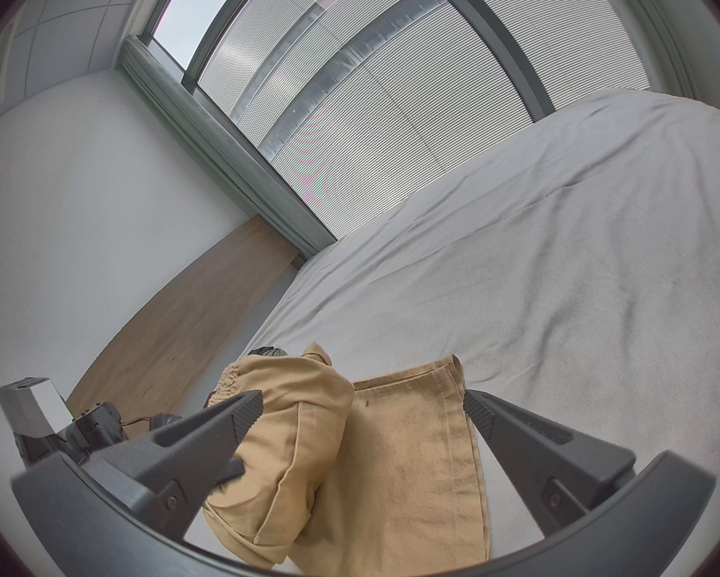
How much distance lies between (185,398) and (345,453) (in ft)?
2.89

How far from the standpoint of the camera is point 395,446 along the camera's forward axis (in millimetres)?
214

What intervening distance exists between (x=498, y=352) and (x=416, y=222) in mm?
537

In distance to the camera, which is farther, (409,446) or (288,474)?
(409,446)

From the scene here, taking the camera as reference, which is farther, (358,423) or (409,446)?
(358,423)

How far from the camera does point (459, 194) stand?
612 millimetres

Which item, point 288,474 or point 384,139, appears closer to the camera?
point 288,474

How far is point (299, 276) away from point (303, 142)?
2.591 ft

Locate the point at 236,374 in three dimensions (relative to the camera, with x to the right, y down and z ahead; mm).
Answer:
(-108, 76, 171)

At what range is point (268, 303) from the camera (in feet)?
3.89

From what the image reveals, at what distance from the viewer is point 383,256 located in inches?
25.24

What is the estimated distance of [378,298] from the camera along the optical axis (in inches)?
19.19

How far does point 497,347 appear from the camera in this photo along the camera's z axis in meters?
0.22

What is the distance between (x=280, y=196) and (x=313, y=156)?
0.31m

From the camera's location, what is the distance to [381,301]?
47.1 centimetres

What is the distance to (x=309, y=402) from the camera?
16.9cm

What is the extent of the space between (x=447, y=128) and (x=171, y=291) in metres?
1.53

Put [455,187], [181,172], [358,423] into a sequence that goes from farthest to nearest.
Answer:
[181,172] → [455,187] → [358,423]

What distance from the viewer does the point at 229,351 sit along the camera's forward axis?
940 millimetres

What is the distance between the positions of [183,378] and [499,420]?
1092mm

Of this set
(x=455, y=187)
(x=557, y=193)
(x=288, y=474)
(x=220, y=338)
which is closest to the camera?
(x=288, y=474)

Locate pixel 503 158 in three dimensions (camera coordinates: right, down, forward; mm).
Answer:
(478, -429, 580)

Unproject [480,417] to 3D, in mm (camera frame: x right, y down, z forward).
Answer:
(49, 54, 76)
